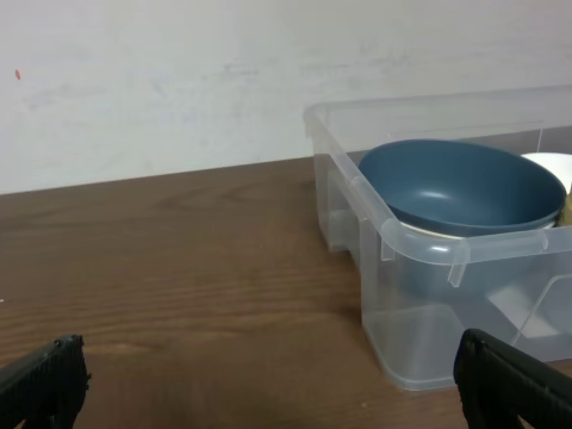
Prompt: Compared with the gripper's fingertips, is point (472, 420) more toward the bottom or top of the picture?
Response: bottom

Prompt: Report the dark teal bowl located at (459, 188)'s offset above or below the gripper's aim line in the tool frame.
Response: 7.9 cm down

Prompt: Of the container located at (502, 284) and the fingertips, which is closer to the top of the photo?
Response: the container located at (502, 284)

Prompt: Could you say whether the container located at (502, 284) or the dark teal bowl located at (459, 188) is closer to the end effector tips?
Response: the container

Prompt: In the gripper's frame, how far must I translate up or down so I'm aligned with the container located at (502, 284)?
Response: 5.4 cm down

